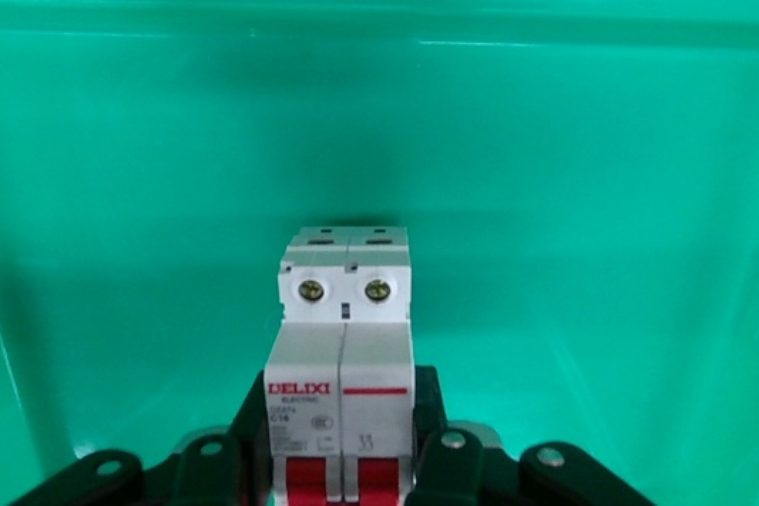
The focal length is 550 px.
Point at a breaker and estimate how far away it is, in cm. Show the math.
Pixel: (345, 335)
Opposite edges: (264, 382), (413, 379)
Size in pixels = √((413 − 264)² + (382 − 379)²) = 149 px
Real size ≈ 3.6 cm
Depth = focal length × real size / size in pixels = 550 × 3.6 / 149 = 13.3 cm
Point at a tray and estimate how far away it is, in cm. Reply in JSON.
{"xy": [634, 208], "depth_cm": 19.1}
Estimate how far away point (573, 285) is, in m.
0.203
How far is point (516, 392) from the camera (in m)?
0.223
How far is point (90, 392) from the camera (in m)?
0.226
